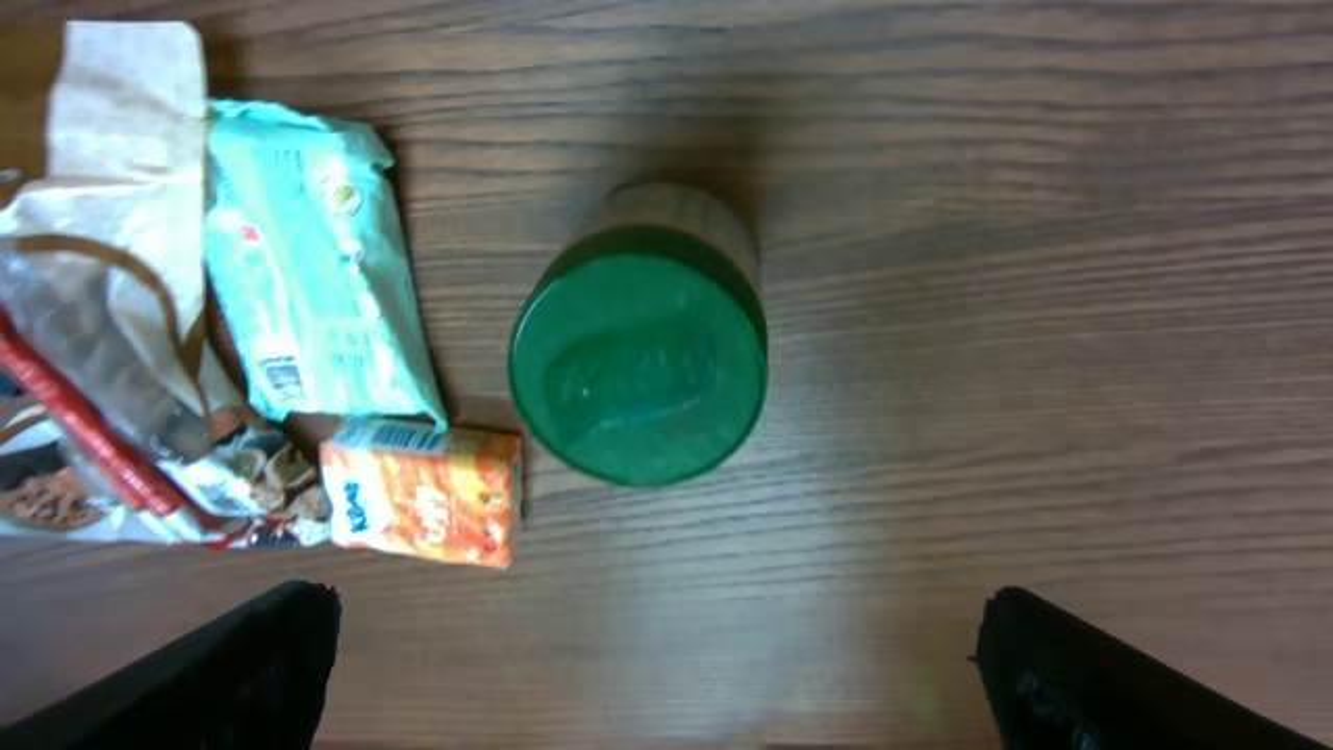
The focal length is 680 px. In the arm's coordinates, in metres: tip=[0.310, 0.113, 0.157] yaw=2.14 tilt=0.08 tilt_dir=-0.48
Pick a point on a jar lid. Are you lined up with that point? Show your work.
Jar lid: at (640, 332)
Where the gripper would land: (685, 365)
Error right in the picture ≈ -0.011 m
Error up in the picture ≈ 0.008 m
Picture right, in the arm's axes = (cos(yaw), sin(yaw)) = (cos(2.14), sin(2.14)) = (-0.539, 0.842)
Picture up, in the arm's axes = (-sin(yaw), cos(yaw)) = (-0.842, -0.539)
Move = error right * picture right + error up * picture up = -0.011 * (-0.539, 0.842) + 0.008 * (-0.842, -0.539) = (-0.001, -0.014) m
Goal = tip + move = (0.310, 0.113) + (-0.001, -0.014) = (0.309, 0.099) m
Length of the move = sqrt((-0.001)^2 + (-0.014)^2) = 0.014 m
Lined up (within 0.02 m)? 0.014 < 0.02, so yes
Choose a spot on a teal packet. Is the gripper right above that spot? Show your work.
Teal packet: at (307, 263)
Where the gripper would land: (685, 365)
Error right in the picture ≈ -0.130 m
Error up in the picture ≈ 0.004 m
Picture right, in the arm's axes = (cos(yaw), sin(yaw)) = (cos(2.14), sin(2.14)) = (-0.539, 0.842)
Picture up, in the arm's axes = (-sin(yaw), cos(yaw)) = (-0.842, -0.539)
Move = error right * picture right + error up * picture up = -0.130 * (-0.539, 0.842) + 0.004 * (-0.842, -0.539) = (0.067, -0.112) m
Goal = tip + move = (0.310, 0.113) + (0.067, -0.112) = (0.377, 0.001) m
Length of the move = sqrt(0.067^2 + (-0.112)^2) = 0.131 m
Lined up (within 0.02 m)? 0.131 >= 0.02, so no
